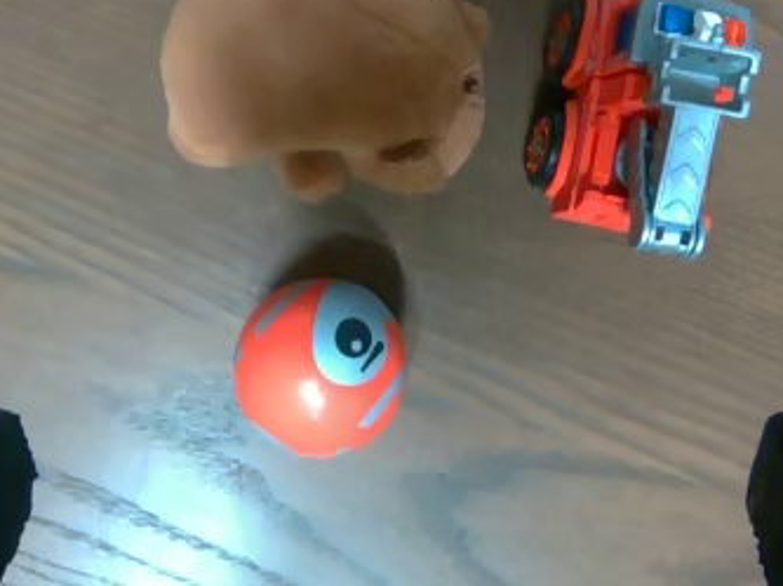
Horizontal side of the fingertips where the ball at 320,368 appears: left
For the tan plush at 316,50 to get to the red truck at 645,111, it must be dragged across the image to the right.
